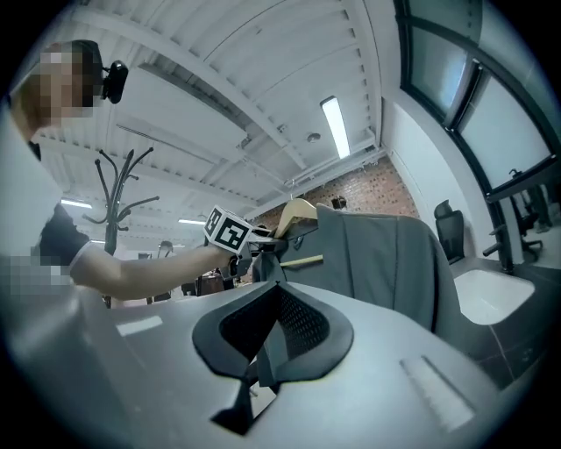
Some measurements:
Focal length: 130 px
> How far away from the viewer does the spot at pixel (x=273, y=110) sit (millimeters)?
1451 mm
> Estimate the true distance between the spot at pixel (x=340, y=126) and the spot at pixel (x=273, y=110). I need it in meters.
0.892 m
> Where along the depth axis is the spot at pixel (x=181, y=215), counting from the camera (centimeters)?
344.2 cm
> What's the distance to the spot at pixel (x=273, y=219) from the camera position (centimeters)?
344.3 cm
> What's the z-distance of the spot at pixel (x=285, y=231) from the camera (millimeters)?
330 mm
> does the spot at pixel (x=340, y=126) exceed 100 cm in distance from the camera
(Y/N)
Y
